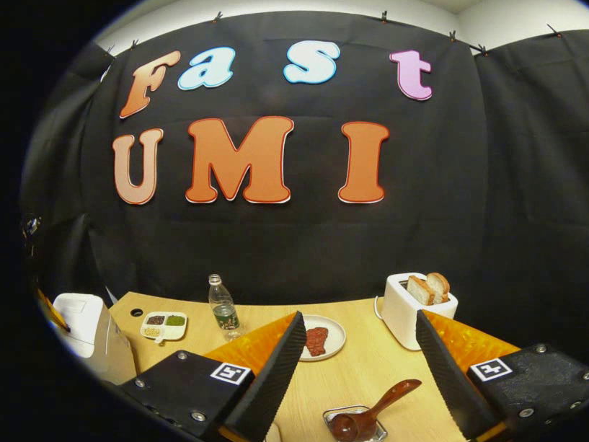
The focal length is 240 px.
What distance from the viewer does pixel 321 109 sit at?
28.68 inches

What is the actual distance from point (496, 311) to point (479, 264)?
26.9 cm

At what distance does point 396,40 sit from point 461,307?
4.843 feet

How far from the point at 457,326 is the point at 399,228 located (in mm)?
791

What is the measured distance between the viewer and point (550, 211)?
436mm

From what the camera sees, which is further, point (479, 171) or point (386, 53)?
point (479, 171)

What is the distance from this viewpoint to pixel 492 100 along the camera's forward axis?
667mm

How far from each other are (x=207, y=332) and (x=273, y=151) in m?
0.705

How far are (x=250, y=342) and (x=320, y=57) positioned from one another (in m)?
0.973

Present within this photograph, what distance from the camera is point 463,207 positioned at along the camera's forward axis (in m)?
0.796

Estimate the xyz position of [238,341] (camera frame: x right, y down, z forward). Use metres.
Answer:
(-0.035, 0.072, 0.107)

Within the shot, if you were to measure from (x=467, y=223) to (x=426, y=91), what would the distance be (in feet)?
2.296

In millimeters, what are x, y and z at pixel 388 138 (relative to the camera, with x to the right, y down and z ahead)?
(336, -349, 753)

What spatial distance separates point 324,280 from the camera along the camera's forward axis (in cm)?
85.6

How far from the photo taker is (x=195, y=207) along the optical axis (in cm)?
79.3

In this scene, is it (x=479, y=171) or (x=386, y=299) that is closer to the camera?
(x=386, y=299)

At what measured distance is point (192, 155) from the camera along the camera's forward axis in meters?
0.754

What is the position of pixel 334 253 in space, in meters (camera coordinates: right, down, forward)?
(0.143, 0.136, 0.834)

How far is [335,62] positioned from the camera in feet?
2.247

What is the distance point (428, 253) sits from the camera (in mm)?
837
